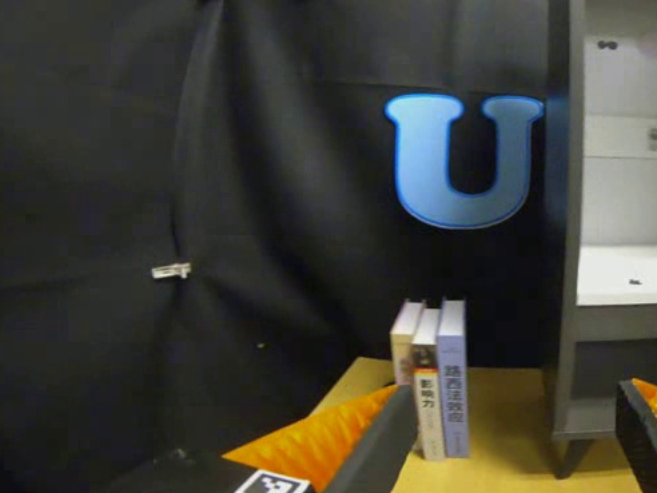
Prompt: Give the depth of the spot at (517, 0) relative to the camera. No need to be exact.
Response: 70 cm

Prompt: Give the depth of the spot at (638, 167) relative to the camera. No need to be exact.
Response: 55 cm

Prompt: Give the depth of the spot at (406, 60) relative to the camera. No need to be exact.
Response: 81 cm

